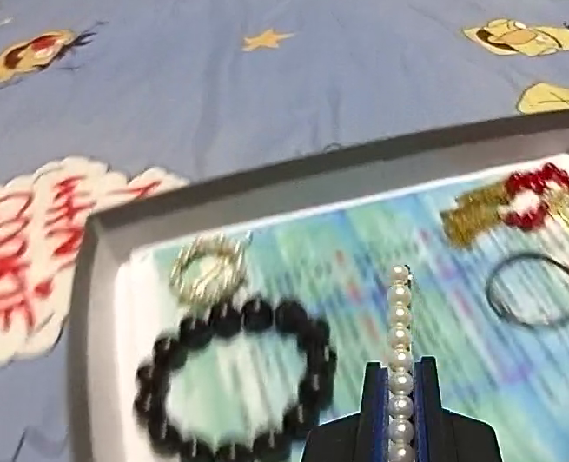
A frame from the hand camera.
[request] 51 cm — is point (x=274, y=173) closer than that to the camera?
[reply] yes
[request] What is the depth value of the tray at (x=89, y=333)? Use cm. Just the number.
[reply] 22.3
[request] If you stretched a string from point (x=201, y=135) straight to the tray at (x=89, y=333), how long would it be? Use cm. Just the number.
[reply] 17.5
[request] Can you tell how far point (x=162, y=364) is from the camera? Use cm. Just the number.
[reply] 22.1
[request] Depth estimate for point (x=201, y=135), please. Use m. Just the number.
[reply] 0.358
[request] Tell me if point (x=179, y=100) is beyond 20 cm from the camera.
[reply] yes
